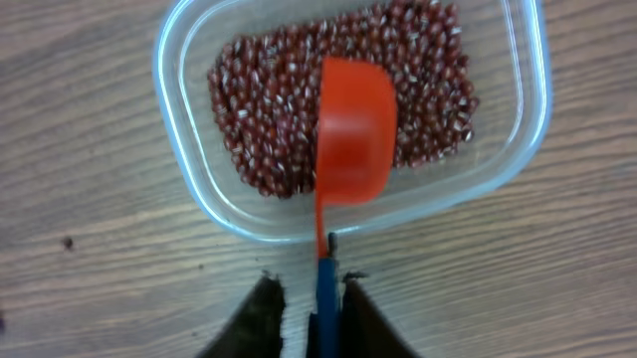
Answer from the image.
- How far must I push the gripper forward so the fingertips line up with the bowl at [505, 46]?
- Around 14.7 cm forward.
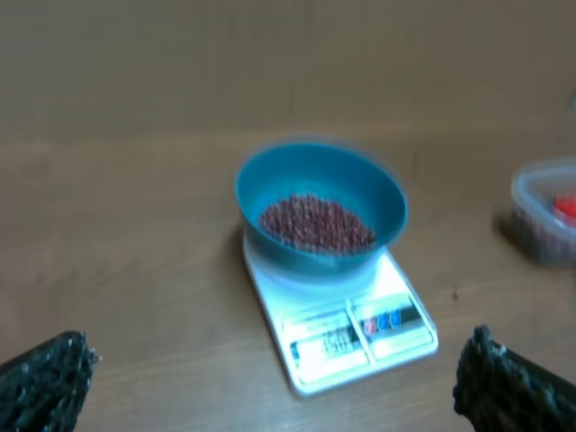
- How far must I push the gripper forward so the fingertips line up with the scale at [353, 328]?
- Around 21.4 cm forward.
